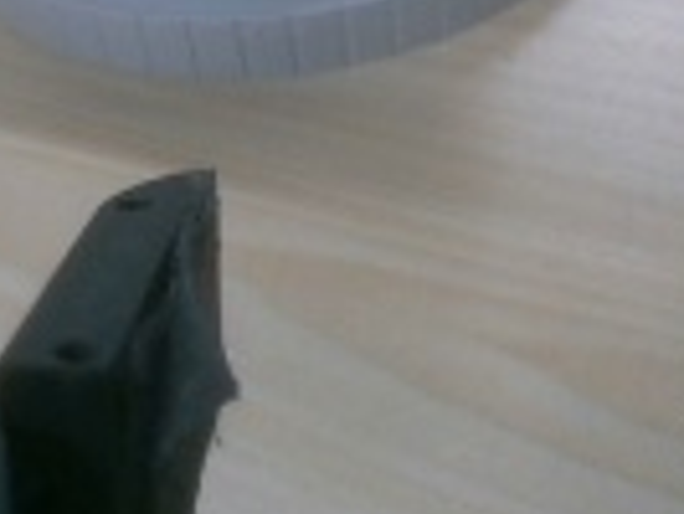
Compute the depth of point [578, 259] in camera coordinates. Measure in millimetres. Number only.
195
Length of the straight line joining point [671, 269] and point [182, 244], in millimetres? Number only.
124
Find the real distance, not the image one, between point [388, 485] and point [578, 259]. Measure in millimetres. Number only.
54
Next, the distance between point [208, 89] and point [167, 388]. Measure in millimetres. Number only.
153
